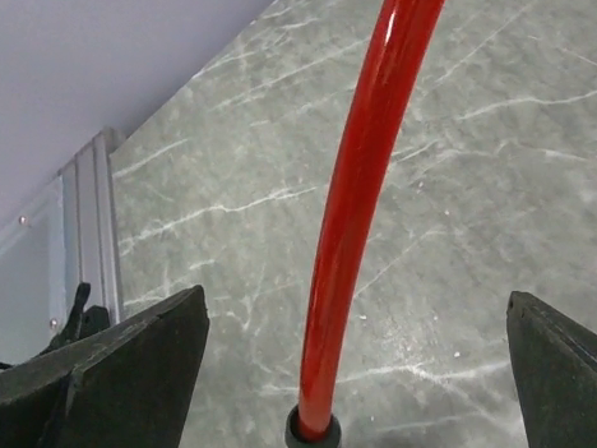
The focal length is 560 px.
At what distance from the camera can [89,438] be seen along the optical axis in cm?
9.5

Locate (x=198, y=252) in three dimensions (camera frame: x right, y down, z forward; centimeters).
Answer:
(-7.4, 2.1, 43.3)

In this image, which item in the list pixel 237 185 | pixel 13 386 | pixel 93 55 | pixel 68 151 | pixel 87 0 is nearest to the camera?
pixel 13 386

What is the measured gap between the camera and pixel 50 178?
2.061ft

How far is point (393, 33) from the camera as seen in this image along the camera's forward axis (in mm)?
112

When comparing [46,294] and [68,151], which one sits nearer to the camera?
[46,294]

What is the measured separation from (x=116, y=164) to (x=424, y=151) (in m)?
0.344

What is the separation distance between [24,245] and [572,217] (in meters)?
0.554

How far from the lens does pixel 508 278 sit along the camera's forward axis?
26.5 centimetres

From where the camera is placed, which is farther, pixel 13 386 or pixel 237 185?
pixel 237 185

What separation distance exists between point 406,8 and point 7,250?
634 millimetres

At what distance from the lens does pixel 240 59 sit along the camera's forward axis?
19.16 inches

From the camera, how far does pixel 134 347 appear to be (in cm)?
11.1

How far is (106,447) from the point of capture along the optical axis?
3.97 inches

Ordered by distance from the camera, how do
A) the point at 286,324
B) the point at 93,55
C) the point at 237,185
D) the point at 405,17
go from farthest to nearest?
the point at 93,55, the point at 237,185, the point at 286,324, the point at 405,17

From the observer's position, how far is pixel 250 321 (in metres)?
0.373

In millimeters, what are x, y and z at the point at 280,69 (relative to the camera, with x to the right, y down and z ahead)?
(-13, -122, 446)

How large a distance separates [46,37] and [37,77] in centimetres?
4.3

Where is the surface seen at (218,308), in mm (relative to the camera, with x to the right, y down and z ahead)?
(-54, 59, 397)

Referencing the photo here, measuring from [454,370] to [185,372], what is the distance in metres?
0.171

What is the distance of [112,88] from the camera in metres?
0.556

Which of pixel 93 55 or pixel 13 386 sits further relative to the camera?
pixel 93 55

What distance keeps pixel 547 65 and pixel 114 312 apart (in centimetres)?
37.5
